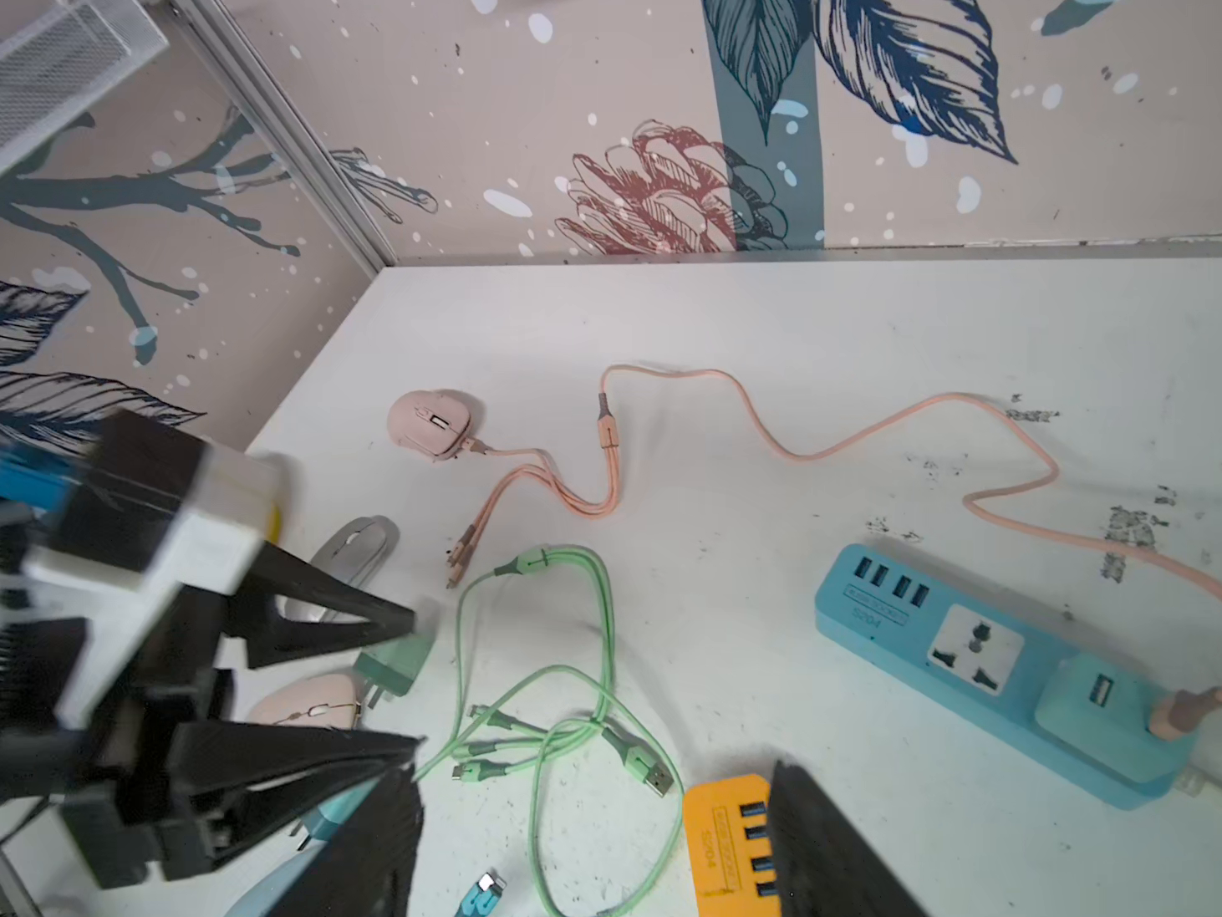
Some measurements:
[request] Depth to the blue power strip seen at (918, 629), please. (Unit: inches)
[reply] The blue power strip seen at (918, 629) sits about 11.9 inches away.
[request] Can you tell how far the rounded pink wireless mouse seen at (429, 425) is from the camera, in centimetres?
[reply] Roughly 54.1 centimetres from the viewpoint.
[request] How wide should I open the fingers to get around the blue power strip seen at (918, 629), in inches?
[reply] Probably around 2.2 inches.
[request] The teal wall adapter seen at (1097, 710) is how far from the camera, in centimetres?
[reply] Estimated at 22.2 centimetres.
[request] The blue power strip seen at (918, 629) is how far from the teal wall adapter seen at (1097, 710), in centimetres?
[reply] About 8.4 centimetres, straight-line.
